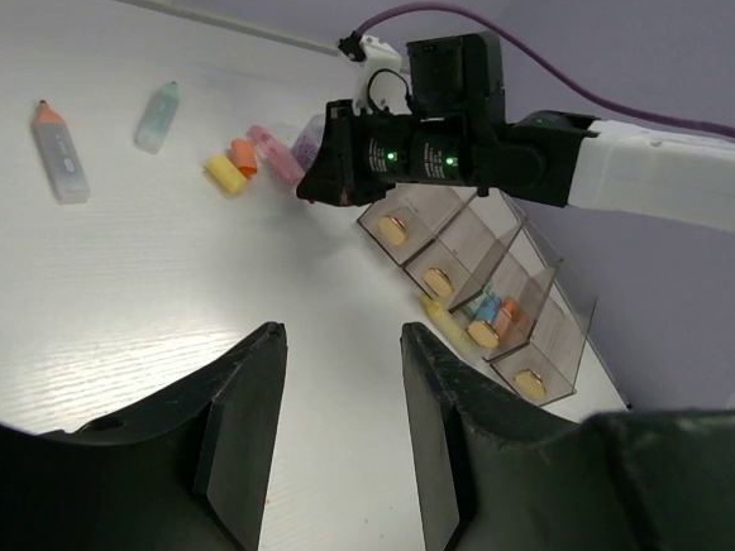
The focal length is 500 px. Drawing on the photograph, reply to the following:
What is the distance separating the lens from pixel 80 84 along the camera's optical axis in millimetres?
461

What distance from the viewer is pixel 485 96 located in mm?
376

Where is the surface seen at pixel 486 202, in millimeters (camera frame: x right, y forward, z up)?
(189, 788, 116)

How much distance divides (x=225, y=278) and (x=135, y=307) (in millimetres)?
84

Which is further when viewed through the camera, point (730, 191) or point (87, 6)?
point (87, 6)

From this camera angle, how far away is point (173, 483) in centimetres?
6.3

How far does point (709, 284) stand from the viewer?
0.693 m

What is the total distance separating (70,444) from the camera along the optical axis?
0.043 m

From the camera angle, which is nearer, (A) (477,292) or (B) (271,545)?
(B) (271,545)

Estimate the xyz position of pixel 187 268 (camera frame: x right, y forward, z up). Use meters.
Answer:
(-0.157, 0.430, 0.006)

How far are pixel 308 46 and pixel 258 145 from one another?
27.0cm

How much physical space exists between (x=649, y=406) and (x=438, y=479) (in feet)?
2.700

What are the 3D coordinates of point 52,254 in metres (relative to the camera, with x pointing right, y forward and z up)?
(-0.239, 0.369, 0.016)

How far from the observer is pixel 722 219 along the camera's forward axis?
0.328m

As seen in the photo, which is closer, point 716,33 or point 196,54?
point 196,54

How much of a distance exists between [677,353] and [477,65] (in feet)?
1.923

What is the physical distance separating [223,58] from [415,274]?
0.353 metres

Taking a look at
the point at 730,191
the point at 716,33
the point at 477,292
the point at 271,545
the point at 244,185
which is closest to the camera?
the point at 730,191

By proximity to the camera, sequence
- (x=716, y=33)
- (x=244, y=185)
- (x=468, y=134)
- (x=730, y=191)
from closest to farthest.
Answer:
1. (x=730, y=191)
2. (x=468, y=134)
3. (x=244, y=185)
4. (x=716, y=33)

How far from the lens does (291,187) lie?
55.6cm

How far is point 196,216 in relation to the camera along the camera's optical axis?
462 millimetres

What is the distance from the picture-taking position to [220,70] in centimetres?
58.8

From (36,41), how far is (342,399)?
44.2 cm
